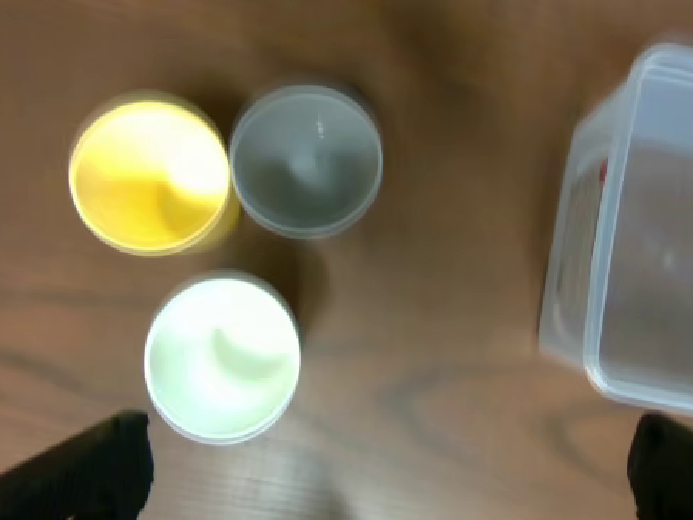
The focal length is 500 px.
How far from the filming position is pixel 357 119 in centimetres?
28.2

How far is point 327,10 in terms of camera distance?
34.0 cm

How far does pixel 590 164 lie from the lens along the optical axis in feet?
0.91

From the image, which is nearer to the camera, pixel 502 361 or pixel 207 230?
pixel 207 230

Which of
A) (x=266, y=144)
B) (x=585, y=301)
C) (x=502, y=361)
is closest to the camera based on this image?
(x=585, y=301)

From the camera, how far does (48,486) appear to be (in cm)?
7.2

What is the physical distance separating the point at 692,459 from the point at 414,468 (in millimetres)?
283

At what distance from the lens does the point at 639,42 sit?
33.9cm

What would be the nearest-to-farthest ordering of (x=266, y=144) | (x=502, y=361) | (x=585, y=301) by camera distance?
1. (x=585, y=301)
2. (x=266, y=144)
3. (x=502, y=361)

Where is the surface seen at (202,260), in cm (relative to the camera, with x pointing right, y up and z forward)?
(-9.2, 0.0, 33.6)

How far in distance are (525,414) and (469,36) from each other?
0.859ft

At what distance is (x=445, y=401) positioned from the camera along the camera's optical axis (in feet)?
1.09

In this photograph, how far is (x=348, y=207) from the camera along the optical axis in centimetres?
30.4

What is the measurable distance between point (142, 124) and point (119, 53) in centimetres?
10.5

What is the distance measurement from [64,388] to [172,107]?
0.653 feet

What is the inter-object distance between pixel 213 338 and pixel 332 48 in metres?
0.20

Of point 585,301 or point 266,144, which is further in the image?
point 266,144

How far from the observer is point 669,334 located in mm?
334

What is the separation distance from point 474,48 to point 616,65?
102 mm

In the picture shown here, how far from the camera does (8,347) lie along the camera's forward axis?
336 millimetres

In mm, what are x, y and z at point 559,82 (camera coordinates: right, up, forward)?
(148, 123, 338)

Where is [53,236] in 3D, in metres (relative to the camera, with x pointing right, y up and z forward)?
(-0.187, 0.015, 0.337)
